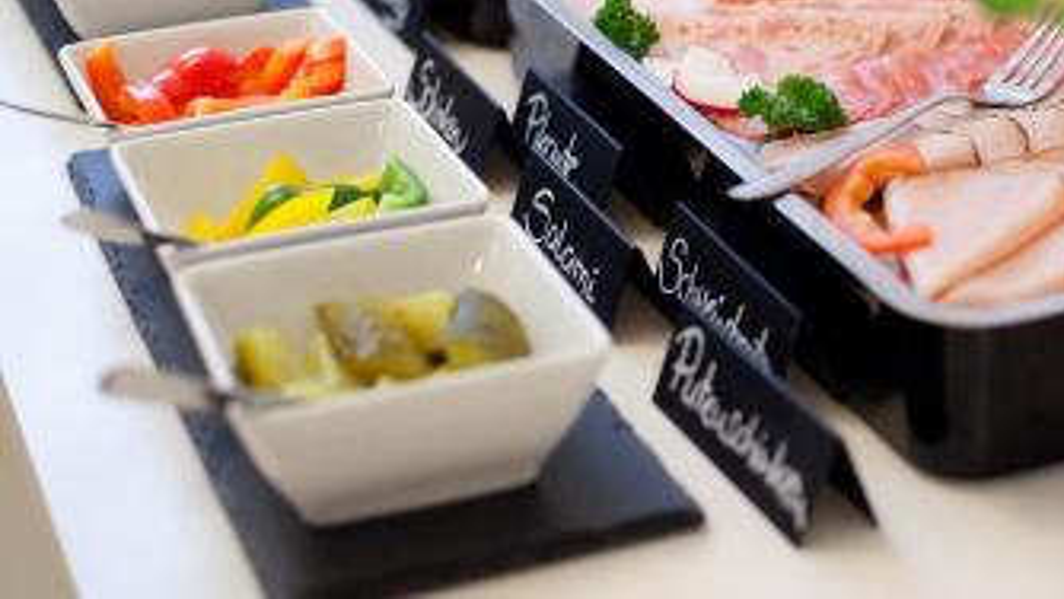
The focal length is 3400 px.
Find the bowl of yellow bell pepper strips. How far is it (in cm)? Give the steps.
Pixel: (294, 176)
Edges: (125, 189), (466, 167)
Apparent size = √((466 − 125)² + (189 − 167)²) = 342 px
Real size ≈ 14.5 cm
Distance from the camera = focal length × real size / apparent size = 3400 × 14.5 / 342 = 144.2 cm
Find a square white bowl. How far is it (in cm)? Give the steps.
Pixel: (402, 415)
Edges: (202, 358), (594, 377)
Apparent size = √((594 − 202)² + (377 − 358)²) = 392 px
Real size ≈ 14.1 cm
Distance from the camera = focal length × real size / apparent size = 3400 × 14.1 / 392 = 122.3 cm
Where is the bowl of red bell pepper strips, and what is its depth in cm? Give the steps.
Pixel: (221, 71)
Edges: (71, 81), (371, 62)
Apparent size = √((371 − 71)² + (81 − 62)²) = 301 px
Real size ≈ 13.9 cm
Distance from the camera = focal length × real size / apparent size = 3400 × 13.9 / 301 = 157.0 cm
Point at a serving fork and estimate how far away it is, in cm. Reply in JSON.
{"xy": [992, 93], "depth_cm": 147.8}
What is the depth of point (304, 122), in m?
1.473
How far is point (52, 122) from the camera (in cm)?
167.2
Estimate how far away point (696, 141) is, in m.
1.432
